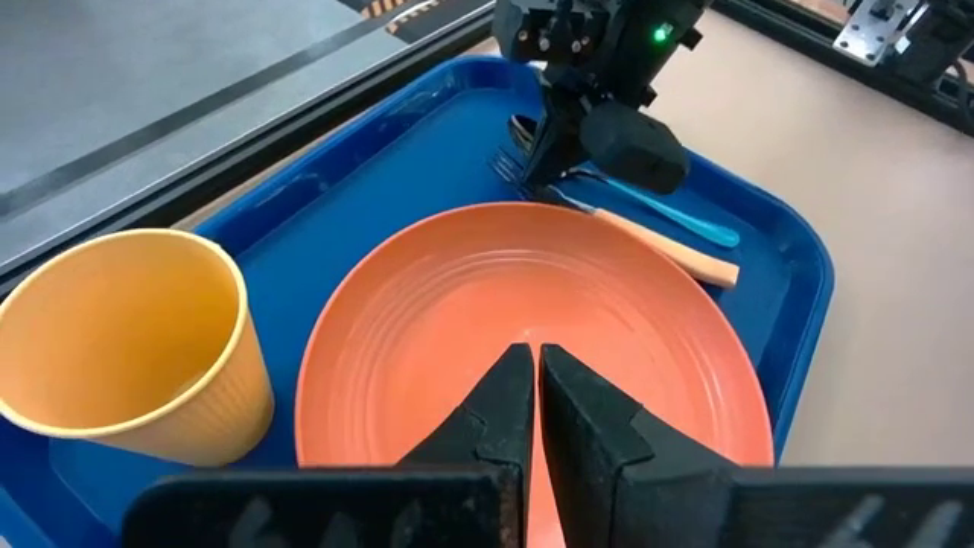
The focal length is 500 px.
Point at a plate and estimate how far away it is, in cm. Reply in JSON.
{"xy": [502, 274], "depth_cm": 36.2}
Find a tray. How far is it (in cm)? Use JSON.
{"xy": [397, 169], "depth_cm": 40.1}
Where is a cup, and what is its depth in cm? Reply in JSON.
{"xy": [133, 373], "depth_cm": 24.0}
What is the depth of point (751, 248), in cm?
40.3
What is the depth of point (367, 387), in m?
0.303
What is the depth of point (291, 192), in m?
0.352
